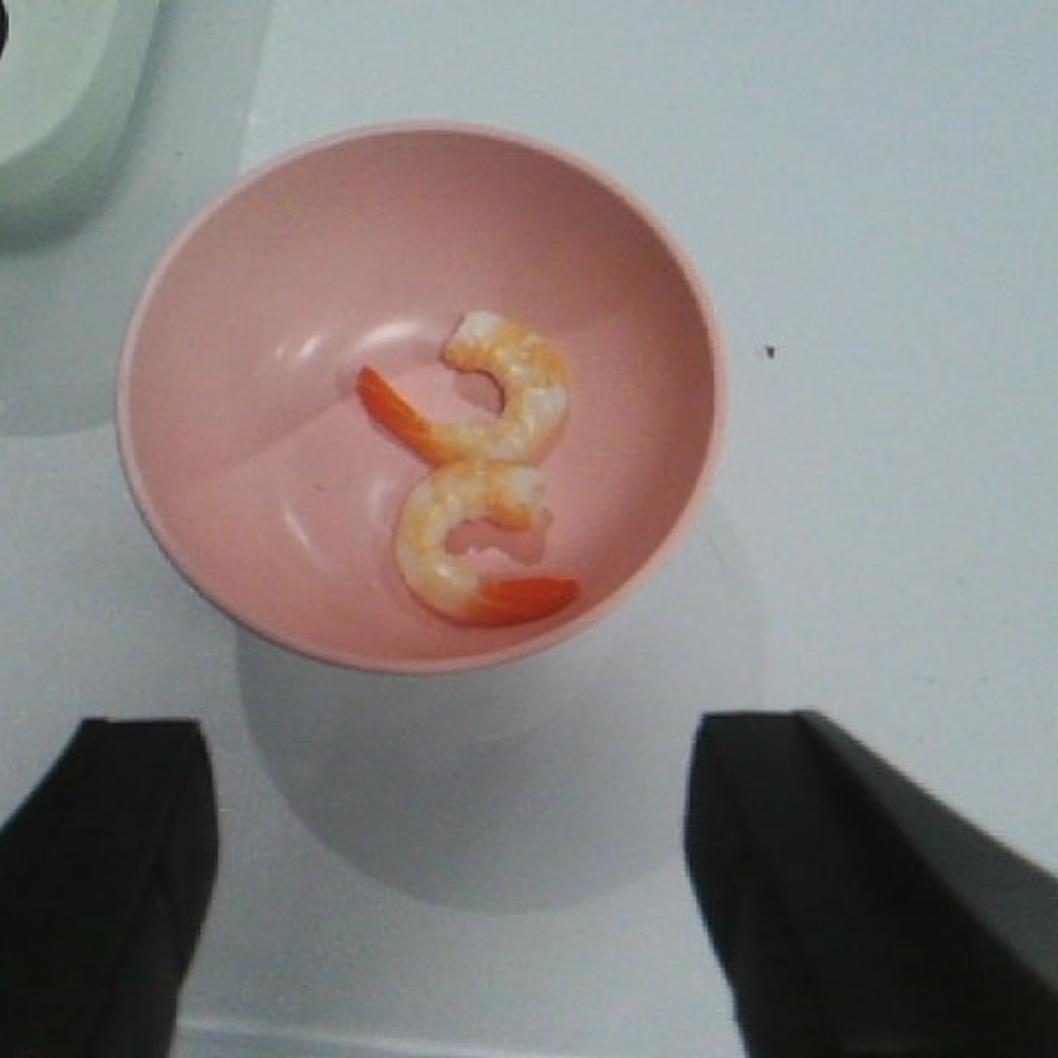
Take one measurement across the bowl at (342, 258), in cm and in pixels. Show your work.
True span ≈ 13.2 cm
Edge pixels: (117, 397), (721, 397)
Apparent span = 721 - 117 = 604 px
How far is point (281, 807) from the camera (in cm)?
26.9
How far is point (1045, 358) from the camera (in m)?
0.302
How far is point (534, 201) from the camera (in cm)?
27.1
